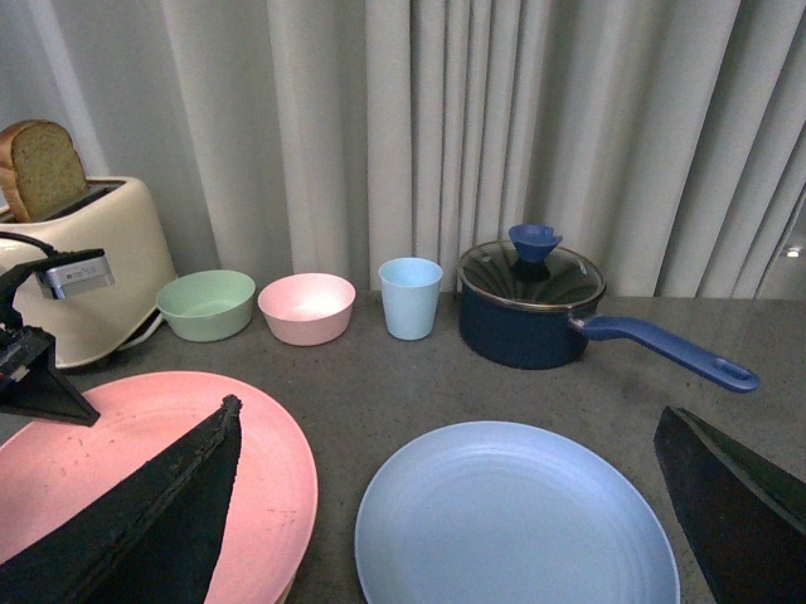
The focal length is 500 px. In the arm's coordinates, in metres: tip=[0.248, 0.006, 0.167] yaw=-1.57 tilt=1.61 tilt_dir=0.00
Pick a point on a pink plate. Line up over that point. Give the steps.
Pink plate: at (57, 466)
Where the gripper would land: below the picture
Offset right in the picture ≈ -0.284 m
Offset up in the picture ≈ 0.207 m
Picture right, in the arm's axes = (cos(yaw), sin(yaw)) = (cos(-1.57), sin(-1.57)) = (0.001, -1.000)
Picture up, in the arm's axes = (-sin(yaw), cos(yaw)) = (1.000, 0.001)
Move = offset right × picture right + offset up × picture up = -0.284 × (0.001, -1.000) + 0.207 × (1.000, 0.001) = (0.207, 0.284) m
Goal = tip + move = (0.248, 0.006) + (0.207, 0.284) = (0.455, 0.290) m
Distance to move = √(0.207² + 0.284²) = 0.351 m
Already lined up (within 0.02 m)? 0.351 ≥ 0.02, so no
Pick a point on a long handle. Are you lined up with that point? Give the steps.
Long handle: at (732, 376)
Where the gripper would land: below the picture
Offset right in the picture ≈ 0.262 m
Offset up in the picture ≈ 0.263 m
Picture right, in the arm's axes = (cos(yaw), sin(yaw)) = (cos(-1.57), sin(-1.57)) = (0.001, -1.000)
Picture up, in the arm's axes = (-sin(yaw), cos(yaw)) = (1.000, 0.001)
Move = offset right × picture right + offset up × picture up = 0.262 × (0.001, -1.000) + 0.263 × (1.000, 0.001) = (0.263, -0.262) m
Goal = tip + move = (0.248, 0.006) + (0.263, -0.262) = (0.511, -0.256) m
Distance to move = √(0.263² + (-0.262)²) = 0.371 m
Lined up (within 0.02 m)? 0.371 ≥ 0.02, so no
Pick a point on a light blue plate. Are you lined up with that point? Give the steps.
Light blue plate: at (485, 512)
Where the gripper would land: below the picture
Offset right in the picture ≈ 0.050 m
Offset up in the picture ≈ 0.198 m
Picture right, in the arm's axes = (cos(yaw), sin(yaw)) = (cos(-1.57), sin(-1.57)) = (0.001, -1.000)
Picture up, in the arm's axes = (-sin(yaw), cos(yaw)) = (1.000, 0.001)
Move = offset right × picture right + offset up × picture up = 0.050 × (0.001, -1.000) + 0.198 × (1.000, 0.001) = (0.198, -0.050) m
Goal = tip + move = (0.248, 0.006) + (0.198, -0.050) = (0.446, -0.044) m
Distance to move = √(0.198² + (-0.050)²) = 0.204 m
Lined up (within 0.02 m)? 0.204 ≥ 0.02, so no
